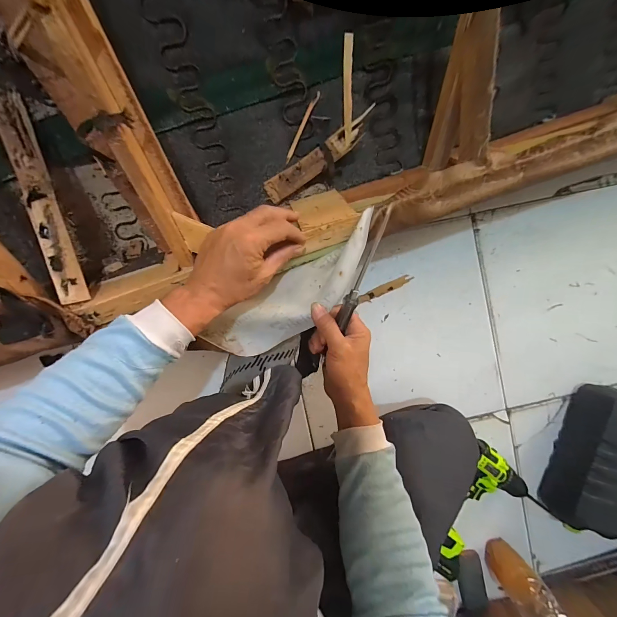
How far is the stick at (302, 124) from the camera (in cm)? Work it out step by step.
Edges: (319, 91), (285, 164)
Real size ~ 12.7 cm
Size in the image = sqrt((319 - 285)**2 + (164 - 91)**2) = 81 px
Focal length ~ 290 px
Depth = focal length * real size / size in the image = 290 * 12.7 / 81 = 45.5 cm
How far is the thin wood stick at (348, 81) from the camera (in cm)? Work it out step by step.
Edges: (348, 32), (347, 145)
Real size ~ 16.8 cm
Size in the image = sqrt((348 - 347)**2 + (145 - 32)**2) = 113 px
Depth = focal length * real size / size in the image = 290 * 16.8 / 113 = 43.1 cm
